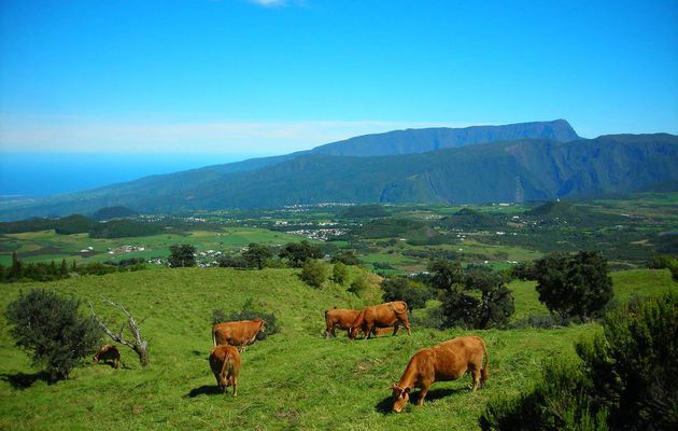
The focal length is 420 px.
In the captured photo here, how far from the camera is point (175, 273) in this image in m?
51.8

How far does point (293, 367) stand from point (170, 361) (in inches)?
518

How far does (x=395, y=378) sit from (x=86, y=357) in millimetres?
20119

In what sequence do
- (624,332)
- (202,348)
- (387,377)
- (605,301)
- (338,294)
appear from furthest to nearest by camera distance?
1. (338,294)
2. (605,301)
3. (202,348)
4. (387,377)
5. (624,332)

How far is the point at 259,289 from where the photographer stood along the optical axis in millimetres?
48562

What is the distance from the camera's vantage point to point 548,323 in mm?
23719

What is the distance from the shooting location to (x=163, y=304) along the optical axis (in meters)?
38.8

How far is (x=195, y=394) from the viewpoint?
1502 cm

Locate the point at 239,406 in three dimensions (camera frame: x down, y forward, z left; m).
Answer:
(5.93, 13.11, 3.09)

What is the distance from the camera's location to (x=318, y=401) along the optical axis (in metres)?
12.2

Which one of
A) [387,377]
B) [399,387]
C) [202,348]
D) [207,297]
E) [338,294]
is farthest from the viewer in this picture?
[338,294]

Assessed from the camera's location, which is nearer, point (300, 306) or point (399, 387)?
point (399, 387)

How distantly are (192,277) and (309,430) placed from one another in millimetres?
43643

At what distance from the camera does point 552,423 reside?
650 centimetres

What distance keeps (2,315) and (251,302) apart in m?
19.9

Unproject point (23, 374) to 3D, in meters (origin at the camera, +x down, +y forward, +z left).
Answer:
(8.09, 21.52, 16.10)

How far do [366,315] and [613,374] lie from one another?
11501mm

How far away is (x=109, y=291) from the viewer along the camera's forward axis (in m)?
42.2

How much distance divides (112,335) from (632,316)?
23533mm

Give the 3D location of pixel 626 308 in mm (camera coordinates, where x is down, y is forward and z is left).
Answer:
(1832, 8305, -5664)

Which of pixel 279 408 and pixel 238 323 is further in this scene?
pixel 238 323

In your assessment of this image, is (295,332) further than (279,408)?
Yes

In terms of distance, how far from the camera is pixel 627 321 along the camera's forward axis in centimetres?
728
